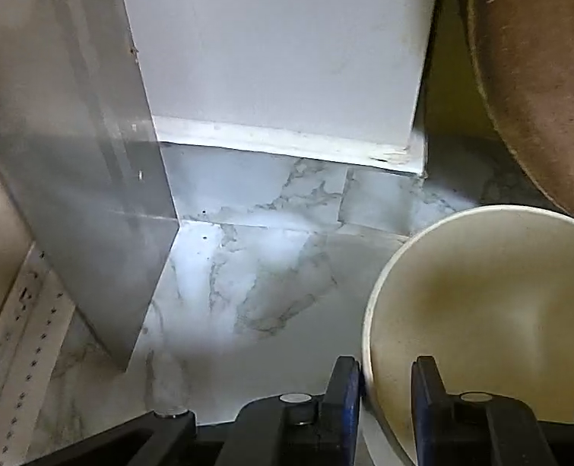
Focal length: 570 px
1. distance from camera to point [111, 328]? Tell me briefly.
Measured from the camera, point [111, 328] is 24.9 centimetres away.
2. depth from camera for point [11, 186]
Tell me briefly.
Relative to the camera, point [11, 186] sits at a depth of 17.2 centimetres.
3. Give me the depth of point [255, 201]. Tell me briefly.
Point [255, 201] is at a depth of 30.4 centimetres.
